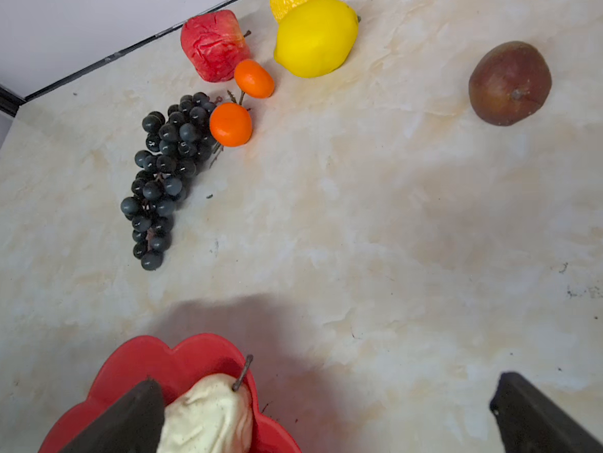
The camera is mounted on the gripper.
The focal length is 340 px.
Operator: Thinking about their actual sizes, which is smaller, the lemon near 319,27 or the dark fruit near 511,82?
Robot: The dark fruit.
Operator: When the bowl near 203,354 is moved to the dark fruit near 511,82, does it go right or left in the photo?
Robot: Right.
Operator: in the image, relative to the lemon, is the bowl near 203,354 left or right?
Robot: Left.
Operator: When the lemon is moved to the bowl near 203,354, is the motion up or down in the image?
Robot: Down.
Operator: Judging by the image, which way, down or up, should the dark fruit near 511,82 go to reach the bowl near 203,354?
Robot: Down.
